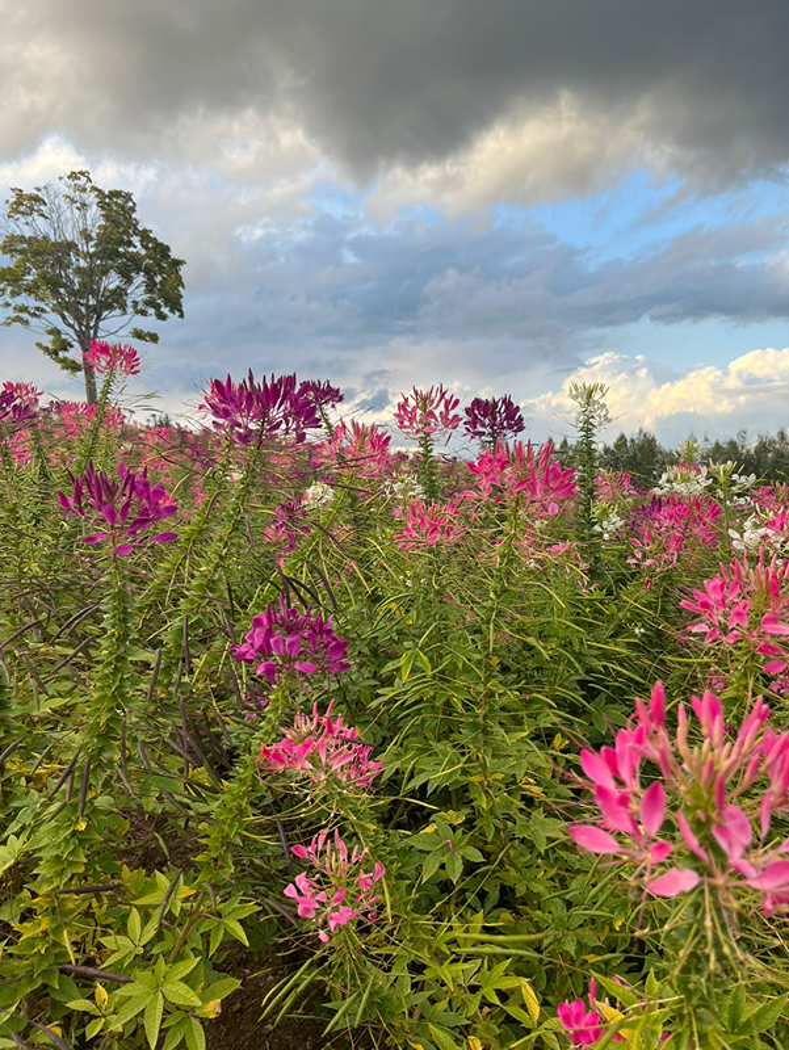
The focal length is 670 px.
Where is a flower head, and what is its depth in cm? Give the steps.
Position in the image: (261, 408)
Endpoints: (201, 404), (317, 411)
Span in the image = sqrt((317 - 201)**2 + (411 - 404)**2) = 116 px
Physical span ~ 14.7 cm
Distance from the camera = focal length * physical span / span in the image = 670 * 14.7 / 116 = 84.9 cm
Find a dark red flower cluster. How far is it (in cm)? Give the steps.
Position in the image: (118, 507)
Endpoints: (58, 492), (175, 533)
Span in the image = sqrt((175 - 58)**2 + (533 - 492)**2) = 124 px
Physical span ~ 13.2 cm
Distance from the camera = focal length * physical span / span in the image = 670 * 13.2 / 124 = 71.3 cm
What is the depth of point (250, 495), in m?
0.861
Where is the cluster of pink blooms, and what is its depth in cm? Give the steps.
Position in the image: (322, 751)
Endpoints: (261, 744), (380, 763)
Span in the image = sqrt((380 - 261)**2 + (763 - 744)**2) = 121 px
Physical span ~ 12.1 cm
Distance from the camera = focal length * physical span / span in the image = 670 * 12.1 / 121 = 67.0 cm
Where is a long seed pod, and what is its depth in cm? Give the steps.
Position in the image: (187, 649)
Endpoints: (185, 613), (188, 677)
Span in the image = sqrt((188 - 185)**2 + (677 - 613)**2) = 64 px
Physical span ~ 7.0 cm
Distance from the camera = focal length * physical span / span in the image = 670 * 7.0 / 64 = 73.3 cm
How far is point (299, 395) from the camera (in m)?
0.847
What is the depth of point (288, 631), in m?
0.728
